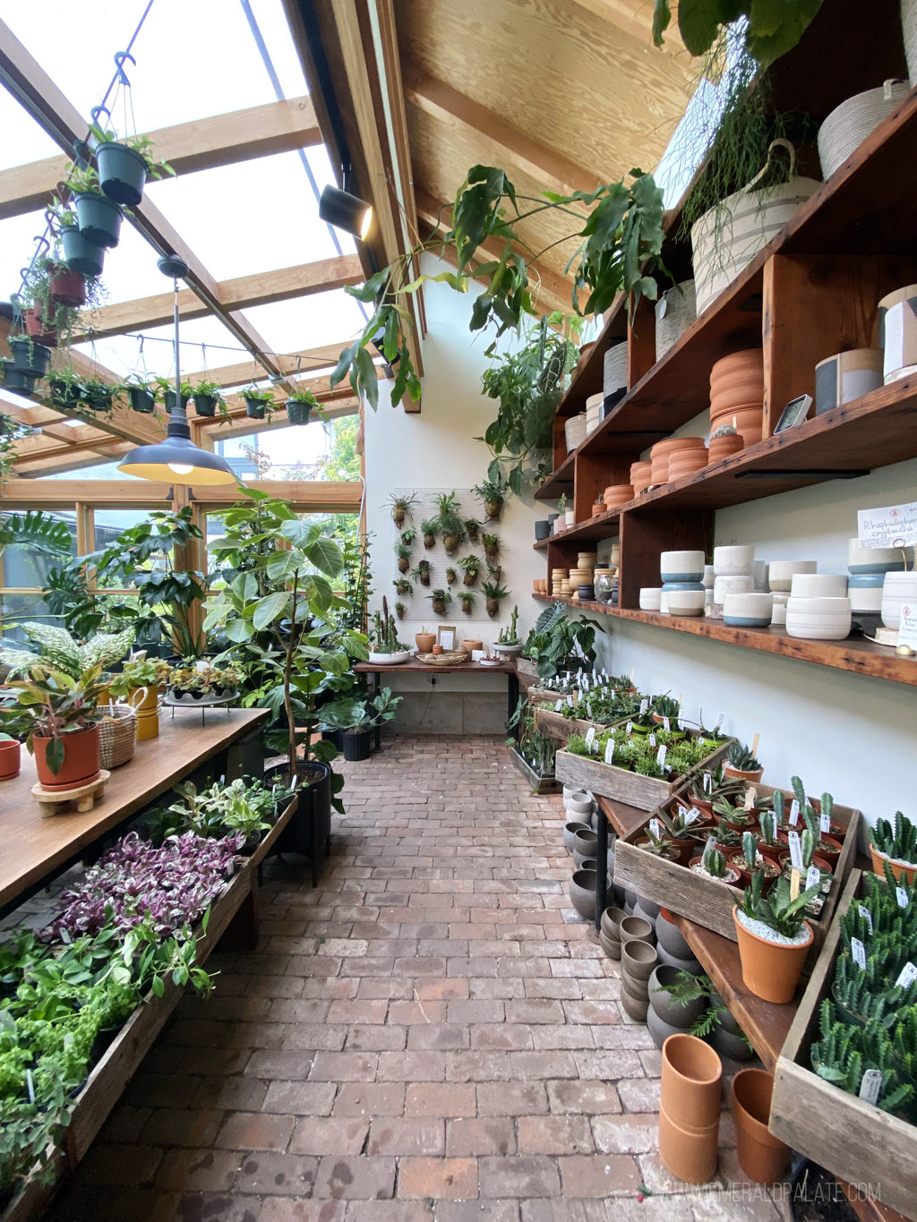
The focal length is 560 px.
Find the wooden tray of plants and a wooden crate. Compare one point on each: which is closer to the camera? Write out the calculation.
Wooden tray of plants: pixel (689, 843), depth ≈ 123.8 cm
Wooden crate: pixel (719, 893), depth ≈ 108.0 cm
Compare the depths: 108.0 < 123.8
Answer: wooden crate
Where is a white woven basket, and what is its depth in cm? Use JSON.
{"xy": [673, 315], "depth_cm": 147.0}
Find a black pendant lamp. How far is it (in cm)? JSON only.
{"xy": [179, 432], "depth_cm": 254.4}
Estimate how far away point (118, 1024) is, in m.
1.096
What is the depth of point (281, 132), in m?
2.325
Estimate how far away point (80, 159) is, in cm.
209.8
